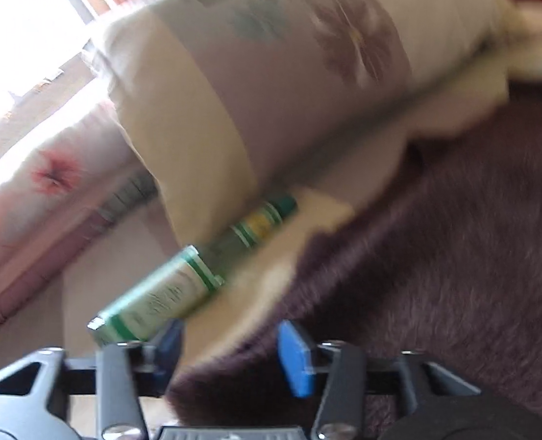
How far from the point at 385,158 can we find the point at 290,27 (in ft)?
0.626

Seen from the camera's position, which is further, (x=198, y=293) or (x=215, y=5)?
(x=215, y=5)

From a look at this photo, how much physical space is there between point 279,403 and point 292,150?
293 mm

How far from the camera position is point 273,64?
38.9cm

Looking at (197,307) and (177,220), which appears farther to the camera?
(177,220)

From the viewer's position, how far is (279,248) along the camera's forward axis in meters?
0.371

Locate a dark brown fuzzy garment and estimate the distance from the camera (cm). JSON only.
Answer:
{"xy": [480, 283], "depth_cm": 20.8}

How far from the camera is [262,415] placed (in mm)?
195

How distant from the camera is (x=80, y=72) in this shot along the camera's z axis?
190.5 centimetres

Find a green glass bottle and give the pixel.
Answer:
(176, 293)

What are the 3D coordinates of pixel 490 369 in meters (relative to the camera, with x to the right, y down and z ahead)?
(0.125, 0.079, 0.163)

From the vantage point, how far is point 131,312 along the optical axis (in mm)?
331

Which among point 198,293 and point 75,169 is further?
point 75,169

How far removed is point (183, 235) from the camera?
16.13 inches

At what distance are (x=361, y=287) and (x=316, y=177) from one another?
8.48 inches

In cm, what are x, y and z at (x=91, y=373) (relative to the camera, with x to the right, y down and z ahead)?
(-5.5, 4.7, 9.5)

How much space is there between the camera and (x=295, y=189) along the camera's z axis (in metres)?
0.435

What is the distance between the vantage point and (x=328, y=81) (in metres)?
0.403

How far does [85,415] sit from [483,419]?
0.357 metres
